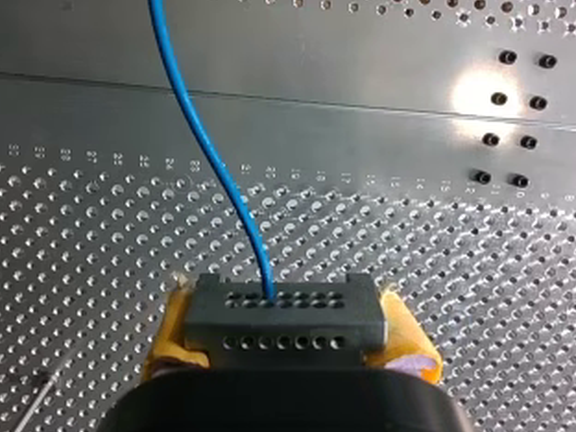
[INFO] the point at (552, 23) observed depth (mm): 414
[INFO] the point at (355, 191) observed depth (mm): 446
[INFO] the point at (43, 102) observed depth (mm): 420
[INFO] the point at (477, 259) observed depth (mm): 465
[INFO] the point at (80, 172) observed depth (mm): 435
